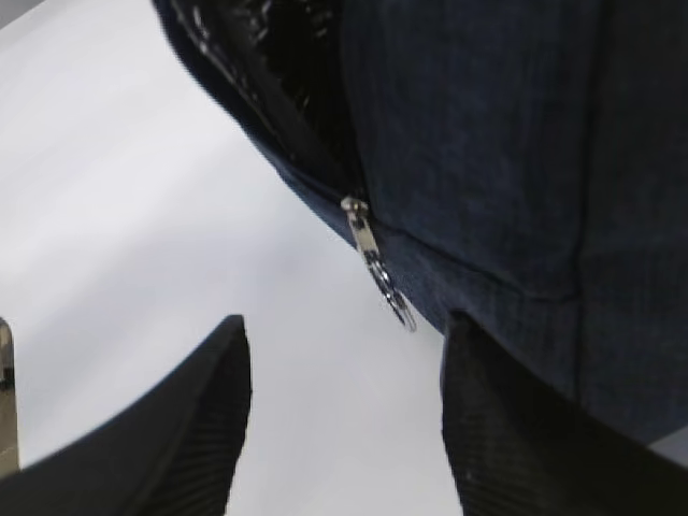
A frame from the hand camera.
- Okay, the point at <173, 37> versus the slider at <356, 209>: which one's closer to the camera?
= point at <173, 37>
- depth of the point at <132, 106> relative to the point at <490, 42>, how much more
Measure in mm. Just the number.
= 334
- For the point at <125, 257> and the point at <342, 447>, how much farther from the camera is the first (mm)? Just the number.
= 107
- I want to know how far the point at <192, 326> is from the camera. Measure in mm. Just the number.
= 260
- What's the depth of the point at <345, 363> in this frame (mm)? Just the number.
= 219
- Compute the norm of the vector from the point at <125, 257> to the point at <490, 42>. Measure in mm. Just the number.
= 282
